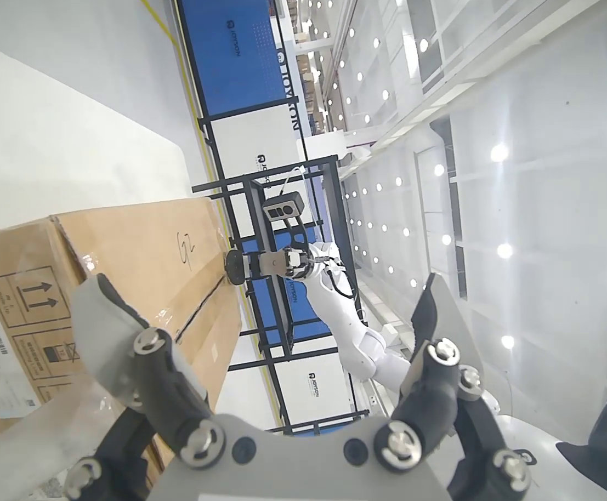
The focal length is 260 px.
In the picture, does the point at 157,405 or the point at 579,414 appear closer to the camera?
the point at 157,405

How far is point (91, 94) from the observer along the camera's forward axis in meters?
1.320

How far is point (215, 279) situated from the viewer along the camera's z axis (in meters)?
0.374

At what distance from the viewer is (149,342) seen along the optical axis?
7.8cm

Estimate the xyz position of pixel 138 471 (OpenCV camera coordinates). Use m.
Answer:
(-0.049, 0.065, 0.070)

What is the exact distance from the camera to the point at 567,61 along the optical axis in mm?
3865

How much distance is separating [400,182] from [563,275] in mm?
3478

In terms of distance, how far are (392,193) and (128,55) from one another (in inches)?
223.87

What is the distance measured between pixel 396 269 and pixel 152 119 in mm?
6077

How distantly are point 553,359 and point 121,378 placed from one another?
569.0 cm

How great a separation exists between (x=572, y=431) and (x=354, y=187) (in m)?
5.944

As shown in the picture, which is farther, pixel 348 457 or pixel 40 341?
pixel 40 341

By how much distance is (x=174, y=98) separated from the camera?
246.6 cm

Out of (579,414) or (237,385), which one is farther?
(579,414)

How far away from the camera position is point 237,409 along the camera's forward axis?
2263mm

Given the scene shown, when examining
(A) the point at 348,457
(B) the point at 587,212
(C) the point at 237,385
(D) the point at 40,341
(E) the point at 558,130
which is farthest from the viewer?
(E) the point at 558,130

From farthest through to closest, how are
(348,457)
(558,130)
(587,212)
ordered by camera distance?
1. (558,130)
2. (587,212)
3. (348,457)

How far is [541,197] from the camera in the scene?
12.992ft

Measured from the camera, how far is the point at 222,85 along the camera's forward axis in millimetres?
3052

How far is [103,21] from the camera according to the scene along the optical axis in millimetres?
1514

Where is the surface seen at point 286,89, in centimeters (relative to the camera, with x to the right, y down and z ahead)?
(-19.5, -184.7, 306.6)

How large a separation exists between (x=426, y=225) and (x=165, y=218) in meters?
6.182

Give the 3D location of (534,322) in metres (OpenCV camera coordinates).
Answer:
(3.885, 1.200, 4.185)
